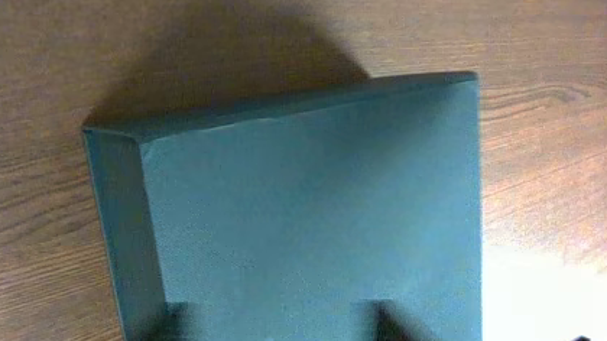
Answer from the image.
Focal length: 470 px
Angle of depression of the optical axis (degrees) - 52 degrees
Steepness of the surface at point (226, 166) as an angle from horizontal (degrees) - 1 degree
